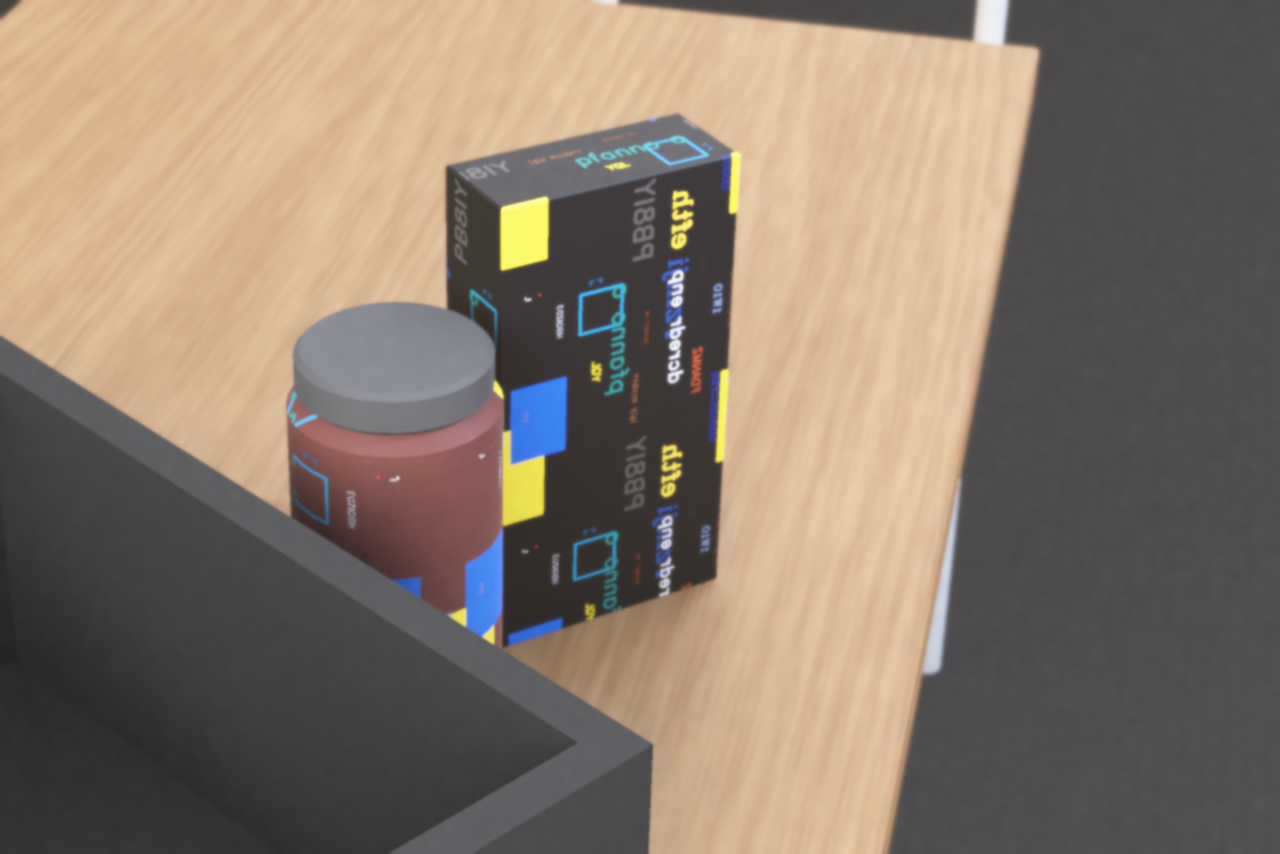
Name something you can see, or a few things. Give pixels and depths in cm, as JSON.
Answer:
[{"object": "box", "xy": [602, 358], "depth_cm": 89.4}]

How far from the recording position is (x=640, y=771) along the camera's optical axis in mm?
692

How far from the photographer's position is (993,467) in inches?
110.91

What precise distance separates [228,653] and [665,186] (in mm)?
211

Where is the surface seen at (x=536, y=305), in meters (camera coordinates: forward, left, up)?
(0.868, 0.034, 0.040)

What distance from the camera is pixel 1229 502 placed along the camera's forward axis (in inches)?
109.10

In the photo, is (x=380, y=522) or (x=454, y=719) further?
(x=380, y=522)

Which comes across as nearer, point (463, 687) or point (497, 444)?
point (463, 687)

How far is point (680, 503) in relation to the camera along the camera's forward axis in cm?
94.5

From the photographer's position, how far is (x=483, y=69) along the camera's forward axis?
1.371 m

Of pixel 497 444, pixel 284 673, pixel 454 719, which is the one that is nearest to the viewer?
pixel 454 719

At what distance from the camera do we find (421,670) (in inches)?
28.83

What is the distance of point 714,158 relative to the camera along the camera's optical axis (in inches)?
34.69

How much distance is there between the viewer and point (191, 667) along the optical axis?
826 mm

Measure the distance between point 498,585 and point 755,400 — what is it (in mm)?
240

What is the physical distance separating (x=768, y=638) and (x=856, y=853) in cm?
11.9

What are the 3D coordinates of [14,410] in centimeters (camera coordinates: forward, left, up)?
(85.0, 20.0, 0.5)

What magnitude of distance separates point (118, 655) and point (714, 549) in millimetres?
225
